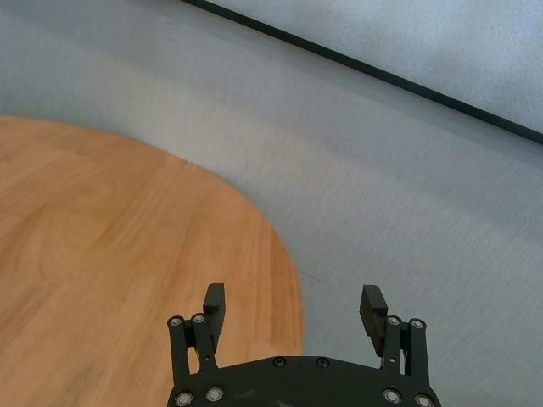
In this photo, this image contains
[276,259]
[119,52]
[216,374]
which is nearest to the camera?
[216,374]

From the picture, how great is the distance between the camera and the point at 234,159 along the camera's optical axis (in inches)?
22.51

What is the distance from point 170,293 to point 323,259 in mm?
339

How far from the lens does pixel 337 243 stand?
585 mm

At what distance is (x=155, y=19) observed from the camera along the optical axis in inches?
20.10

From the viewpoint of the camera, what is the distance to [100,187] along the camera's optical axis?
43.9 centimetres

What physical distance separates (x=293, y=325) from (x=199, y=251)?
5.44 inches

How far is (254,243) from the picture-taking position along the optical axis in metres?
0.445

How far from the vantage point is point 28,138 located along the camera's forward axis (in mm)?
481

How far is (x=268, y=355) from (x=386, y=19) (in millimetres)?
417

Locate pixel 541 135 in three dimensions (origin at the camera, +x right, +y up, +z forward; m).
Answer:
(0.349, 0.091, 0.428)

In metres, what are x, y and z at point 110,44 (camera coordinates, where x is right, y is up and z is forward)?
(-0.264, 0.265, 0.545)

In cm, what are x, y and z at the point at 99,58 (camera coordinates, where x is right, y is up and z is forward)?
(-29.0, 24.9, 56.0)

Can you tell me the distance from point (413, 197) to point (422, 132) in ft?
0.334

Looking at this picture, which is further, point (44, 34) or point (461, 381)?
point (461, 381)

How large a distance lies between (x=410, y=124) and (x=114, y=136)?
48.5 centimetres

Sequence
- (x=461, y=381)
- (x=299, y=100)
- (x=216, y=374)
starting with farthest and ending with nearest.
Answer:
(x=461, y=381) → (x=299, y=100) → (x=216, y=374)

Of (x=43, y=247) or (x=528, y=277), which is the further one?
(x=528, y=277)

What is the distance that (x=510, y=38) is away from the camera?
39.6cm

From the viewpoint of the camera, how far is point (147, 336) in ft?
0.918

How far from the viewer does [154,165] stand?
1.767 feet

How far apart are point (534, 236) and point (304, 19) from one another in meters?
0.459

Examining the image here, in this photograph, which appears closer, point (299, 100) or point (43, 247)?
point (43, 247)
